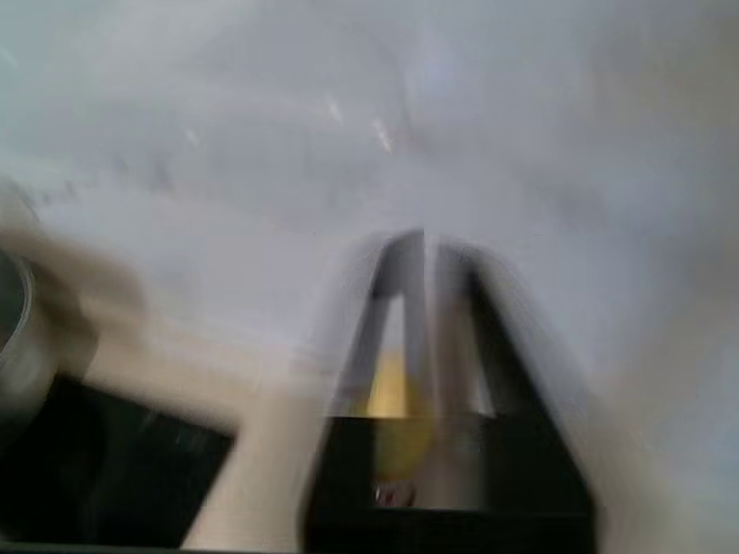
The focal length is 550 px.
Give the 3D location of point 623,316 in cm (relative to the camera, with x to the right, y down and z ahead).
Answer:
(19.7, 3.0, 42.7)

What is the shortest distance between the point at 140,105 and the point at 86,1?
79 millimetres

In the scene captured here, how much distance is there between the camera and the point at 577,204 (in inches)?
15.00

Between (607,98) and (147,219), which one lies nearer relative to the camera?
(607,98)

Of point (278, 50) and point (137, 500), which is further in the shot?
point (137, 500)

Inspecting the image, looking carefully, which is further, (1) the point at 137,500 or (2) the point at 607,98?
(1) the point at 137,500

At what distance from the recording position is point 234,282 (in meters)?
0.53

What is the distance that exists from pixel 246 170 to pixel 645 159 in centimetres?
29.2

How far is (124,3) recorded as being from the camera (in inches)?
15.40

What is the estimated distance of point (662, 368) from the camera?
1.464 ft

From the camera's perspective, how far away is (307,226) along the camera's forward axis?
465mm

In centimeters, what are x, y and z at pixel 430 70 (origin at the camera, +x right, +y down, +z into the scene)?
(4.0, -13.3, 35.6)

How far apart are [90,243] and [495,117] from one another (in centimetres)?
43.0

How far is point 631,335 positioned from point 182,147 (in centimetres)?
39.2

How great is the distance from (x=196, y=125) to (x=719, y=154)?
36.7 cm

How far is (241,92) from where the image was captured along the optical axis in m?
0.41

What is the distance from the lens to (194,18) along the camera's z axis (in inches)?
15.02

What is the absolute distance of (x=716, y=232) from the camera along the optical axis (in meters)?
0.36

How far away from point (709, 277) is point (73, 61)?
506 millimetres

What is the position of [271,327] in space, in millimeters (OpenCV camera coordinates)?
(-100, 51, 560)

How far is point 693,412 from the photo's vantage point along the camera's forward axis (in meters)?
0.46
